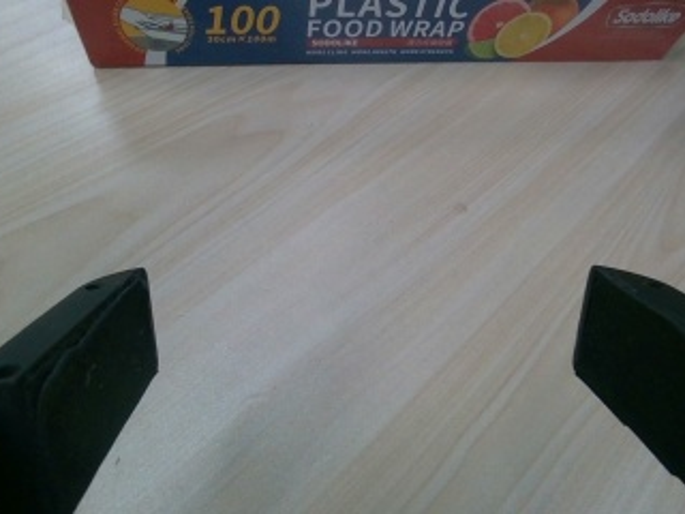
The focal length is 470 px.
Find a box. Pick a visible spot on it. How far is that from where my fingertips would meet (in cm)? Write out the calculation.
Where the fingertips would meet: at (358, 288), depth ≈ 11.4 cm
Box: at (138, 33), depth ≈ 22.3 cm
Forward = object depth - fingertip depth = 22.3 - 11.4 = 10.9 cm
Right of the fingertips ≈ -9.7 cm
Down from the fingertips ≈ -11.6 cm
Straight-line distance = sqrt(forward^2 + right^2 + down^2) = sqrt(10.9^2 + (-9.7)^2 + (-11.6)^2) = 18.6 cm
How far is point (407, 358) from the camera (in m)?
0.180
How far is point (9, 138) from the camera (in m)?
0.209
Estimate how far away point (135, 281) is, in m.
0.088
